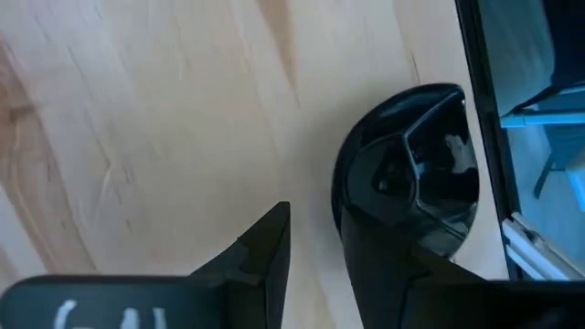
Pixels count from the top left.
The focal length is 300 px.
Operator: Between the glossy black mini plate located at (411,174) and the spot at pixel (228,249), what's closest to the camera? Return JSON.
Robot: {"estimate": "spot at pixel (228,249)"}
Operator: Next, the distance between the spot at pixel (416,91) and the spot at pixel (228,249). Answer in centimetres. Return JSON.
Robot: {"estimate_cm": 10.9}
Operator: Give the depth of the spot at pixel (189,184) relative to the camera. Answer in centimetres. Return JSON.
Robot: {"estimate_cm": 11.2}
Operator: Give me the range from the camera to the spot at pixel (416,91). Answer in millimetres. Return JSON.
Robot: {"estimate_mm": 133}
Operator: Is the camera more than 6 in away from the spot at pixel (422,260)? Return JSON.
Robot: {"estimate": false}
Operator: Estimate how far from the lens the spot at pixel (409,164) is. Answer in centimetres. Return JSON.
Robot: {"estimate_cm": 13.3}
